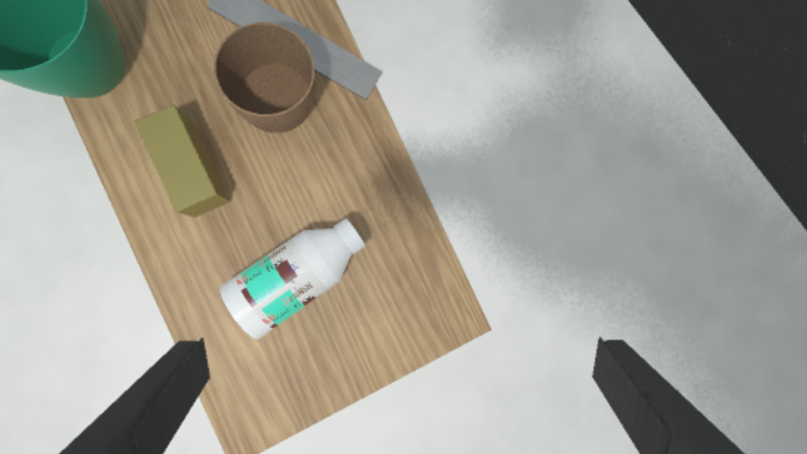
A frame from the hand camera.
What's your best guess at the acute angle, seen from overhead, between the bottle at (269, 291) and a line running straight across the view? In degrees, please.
36
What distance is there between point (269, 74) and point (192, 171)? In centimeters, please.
12.2
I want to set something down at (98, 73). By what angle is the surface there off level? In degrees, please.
79
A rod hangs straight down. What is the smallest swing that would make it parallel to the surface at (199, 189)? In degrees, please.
90
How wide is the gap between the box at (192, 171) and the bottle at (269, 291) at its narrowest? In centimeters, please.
6.1
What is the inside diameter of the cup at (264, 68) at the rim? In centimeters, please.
7.4
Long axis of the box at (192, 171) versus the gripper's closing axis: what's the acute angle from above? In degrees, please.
64
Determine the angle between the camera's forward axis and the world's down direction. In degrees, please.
9
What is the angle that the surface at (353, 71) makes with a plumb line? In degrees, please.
90
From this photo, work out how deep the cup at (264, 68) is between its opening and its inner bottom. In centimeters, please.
6.2
